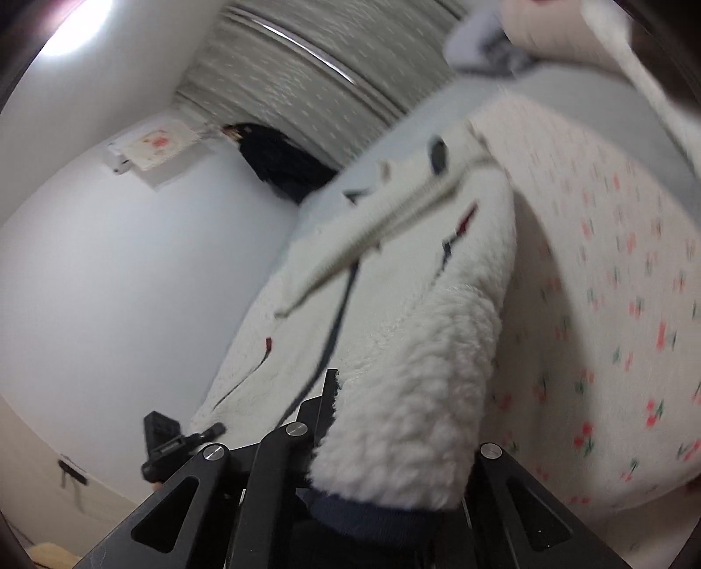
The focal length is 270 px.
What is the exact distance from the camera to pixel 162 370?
1.295m

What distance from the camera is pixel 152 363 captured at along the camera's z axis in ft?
4.151

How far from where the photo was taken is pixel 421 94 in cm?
167.0

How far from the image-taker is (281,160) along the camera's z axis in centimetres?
218.6

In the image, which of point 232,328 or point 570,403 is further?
point 232,328

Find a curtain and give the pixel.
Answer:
(306, 74)

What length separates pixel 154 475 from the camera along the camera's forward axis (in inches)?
9.42

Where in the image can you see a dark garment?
(280, 161)

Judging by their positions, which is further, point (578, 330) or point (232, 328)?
point (232, 328)

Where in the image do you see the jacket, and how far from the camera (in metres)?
(394, 315), 0.265 metres

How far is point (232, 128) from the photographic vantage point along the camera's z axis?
6.959ft

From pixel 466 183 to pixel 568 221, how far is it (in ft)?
0.470

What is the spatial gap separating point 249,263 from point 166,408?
1271mm

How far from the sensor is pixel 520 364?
153 mm

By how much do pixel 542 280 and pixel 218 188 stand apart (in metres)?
2.509

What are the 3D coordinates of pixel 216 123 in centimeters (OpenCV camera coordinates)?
(-144.5, -194.2, 211.4)

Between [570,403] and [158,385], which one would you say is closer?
[570,403]

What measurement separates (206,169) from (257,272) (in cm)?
114.2

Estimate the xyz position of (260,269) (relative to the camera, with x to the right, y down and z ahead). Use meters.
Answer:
(-0.746, -0.289, 2.080)

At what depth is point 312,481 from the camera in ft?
0.207
